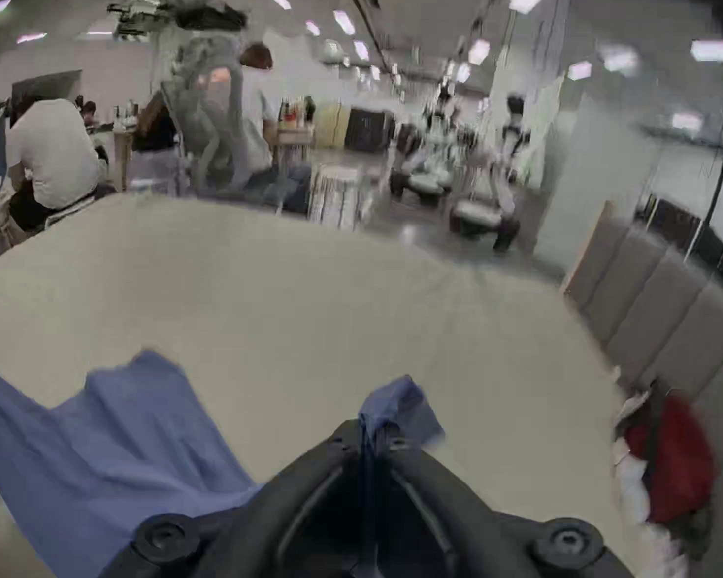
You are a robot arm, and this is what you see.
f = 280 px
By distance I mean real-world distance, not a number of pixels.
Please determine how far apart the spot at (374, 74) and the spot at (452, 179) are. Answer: 4.57 m.
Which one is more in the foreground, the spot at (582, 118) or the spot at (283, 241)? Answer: The spot at (283, 241).
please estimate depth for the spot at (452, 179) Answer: 3.52 m.
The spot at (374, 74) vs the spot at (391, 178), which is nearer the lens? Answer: The spot at (391, 178).
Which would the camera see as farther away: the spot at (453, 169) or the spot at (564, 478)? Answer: The spot at (453, 169).
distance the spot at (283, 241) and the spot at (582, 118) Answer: 2.88 m.
